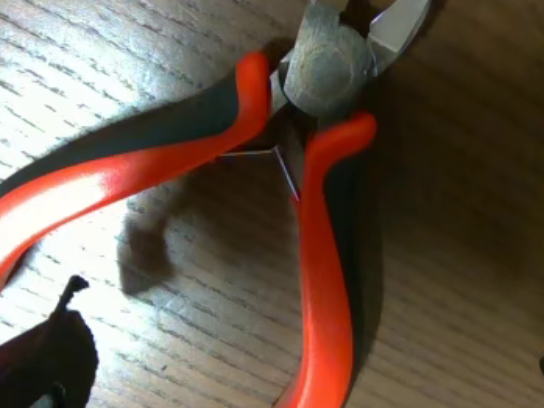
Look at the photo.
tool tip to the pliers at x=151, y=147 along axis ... 0.6 cm.
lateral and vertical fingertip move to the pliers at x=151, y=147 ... Left 2.7 cm, then up 3.9 cm.
